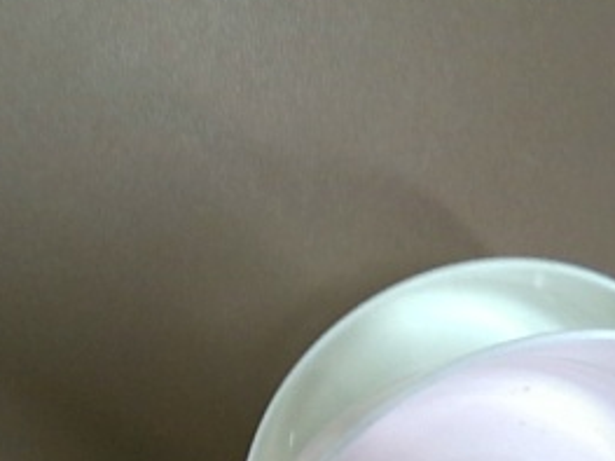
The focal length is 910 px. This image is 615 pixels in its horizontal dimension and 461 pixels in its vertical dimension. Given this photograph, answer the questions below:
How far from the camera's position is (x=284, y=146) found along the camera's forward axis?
0.769 ft

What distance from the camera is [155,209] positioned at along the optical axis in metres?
0.232

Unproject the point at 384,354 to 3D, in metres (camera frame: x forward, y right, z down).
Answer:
(0.226, 0.019, 0.031)

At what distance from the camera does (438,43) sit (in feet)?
0.775

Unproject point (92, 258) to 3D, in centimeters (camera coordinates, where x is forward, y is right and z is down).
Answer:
(23.2, -5.5, 0.7)

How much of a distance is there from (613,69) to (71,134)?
0.141 m

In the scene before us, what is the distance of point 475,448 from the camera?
184 millimetres

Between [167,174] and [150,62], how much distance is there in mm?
28

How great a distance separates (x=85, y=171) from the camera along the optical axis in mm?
229

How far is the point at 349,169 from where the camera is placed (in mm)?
237

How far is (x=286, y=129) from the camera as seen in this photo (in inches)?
9.22

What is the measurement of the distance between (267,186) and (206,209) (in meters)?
0.017

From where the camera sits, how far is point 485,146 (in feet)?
0.789

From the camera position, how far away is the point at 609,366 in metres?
0.159

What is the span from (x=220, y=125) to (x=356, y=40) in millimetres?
40

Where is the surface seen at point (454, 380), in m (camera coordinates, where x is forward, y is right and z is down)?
(0.182, 0.030, 0.030)

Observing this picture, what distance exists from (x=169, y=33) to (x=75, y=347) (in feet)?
0.273

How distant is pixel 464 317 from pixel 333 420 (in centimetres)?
4.7
